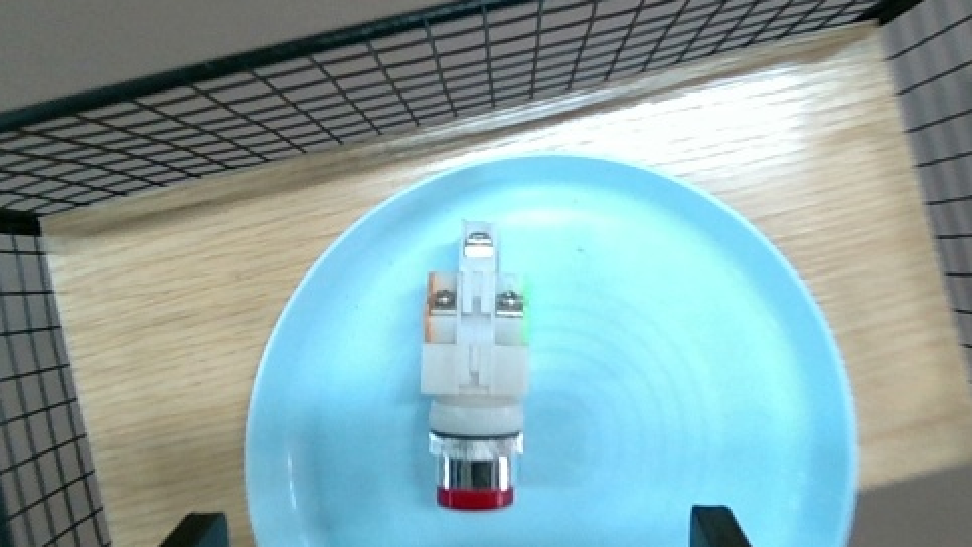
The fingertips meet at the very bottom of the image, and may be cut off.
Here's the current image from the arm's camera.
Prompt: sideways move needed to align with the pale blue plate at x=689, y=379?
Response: right by 67 mm

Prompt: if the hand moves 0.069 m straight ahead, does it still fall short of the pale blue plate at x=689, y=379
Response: yes

